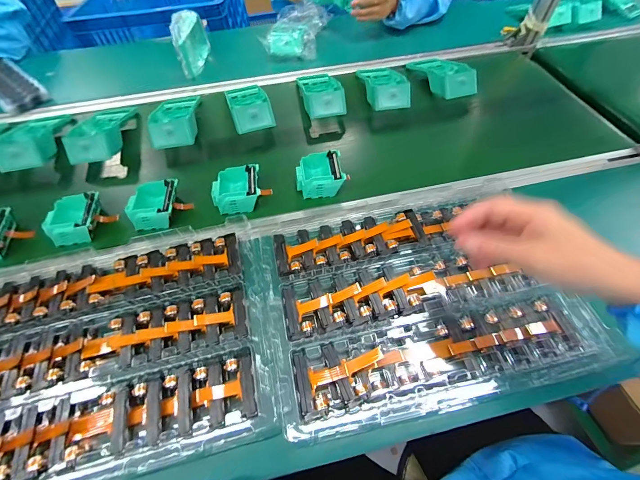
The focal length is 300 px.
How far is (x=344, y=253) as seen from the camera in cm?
41.3

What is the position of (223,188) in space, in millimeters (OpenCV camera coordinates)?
(-164, -88, 514)

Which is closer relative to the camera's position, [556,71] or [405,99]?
[405,99]

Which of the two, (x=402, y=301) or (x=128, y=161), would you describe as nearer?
(x=402, y=301)

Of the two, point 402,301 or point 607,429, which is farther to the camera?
point 607,429

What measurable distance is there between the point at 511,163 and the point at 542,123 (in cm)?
18.7

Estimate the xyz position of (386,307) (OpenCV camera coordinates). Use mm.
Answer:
(81, 82, 366)

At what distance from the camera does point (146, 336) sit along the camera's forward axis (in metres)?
0.358

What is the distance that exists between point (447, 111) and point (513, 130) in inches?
16.62

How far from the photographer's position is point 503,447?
0.382m

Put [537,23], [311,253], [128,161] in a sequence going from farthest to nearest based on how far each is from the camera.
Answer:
[537,23] > [128,161] > [311,253]

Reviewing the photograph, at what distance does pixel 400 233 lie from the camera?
0.430 metres

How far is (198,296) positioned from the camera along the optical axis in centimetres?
38.6

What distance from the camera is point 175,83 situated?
3.128 feet

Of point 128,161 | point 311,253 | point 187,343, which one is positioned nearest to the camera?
point 187,343

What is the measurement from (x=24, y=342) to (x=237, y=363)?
26.4 centimetres

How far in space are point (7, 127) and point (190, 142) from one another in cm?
45.1

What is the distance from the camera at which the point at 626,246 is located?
0.665 m

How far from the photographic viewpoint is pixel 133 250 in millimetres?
424

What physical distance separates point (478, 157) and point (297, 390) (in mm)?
1117

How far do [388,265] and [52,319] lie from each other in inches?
16.92

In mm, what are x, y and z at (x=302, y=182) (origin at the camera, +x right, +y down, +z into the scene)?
(-31, -98, 512)

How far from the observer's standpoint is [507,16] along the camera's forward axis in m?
0.999
